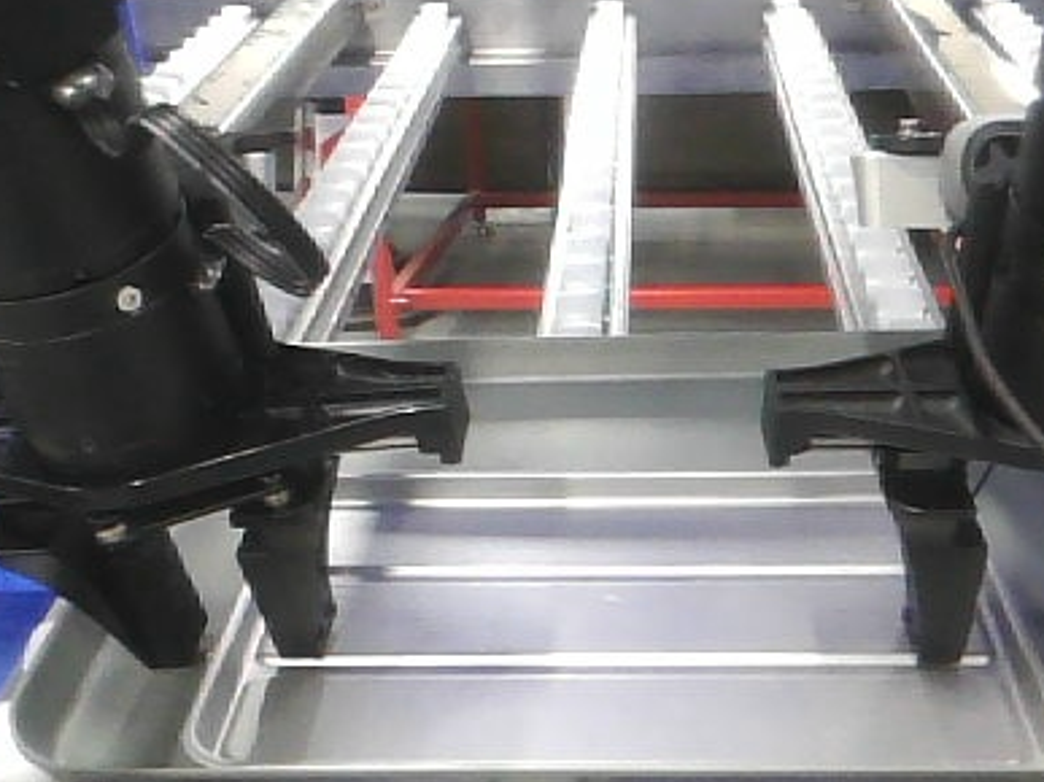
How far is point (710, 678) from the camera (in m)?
0.387
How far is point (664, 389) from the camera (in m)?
0.543
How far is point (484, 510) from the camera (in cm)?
46.7
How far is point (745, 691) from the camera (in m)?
0.382
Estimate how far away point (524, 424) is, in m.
0.520
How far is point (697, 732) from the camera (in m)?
0.367
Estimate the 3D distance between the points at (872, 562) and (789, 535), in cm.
3.0
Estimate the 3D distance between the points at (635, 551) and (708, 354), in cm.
13.5
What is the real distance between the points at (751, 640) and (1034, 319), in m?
0.134
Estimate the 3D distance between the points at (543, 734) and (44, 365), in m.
0.159
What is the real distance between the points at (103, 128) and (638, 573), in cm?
21.7
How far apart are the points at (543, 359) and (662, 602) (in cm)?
17.0
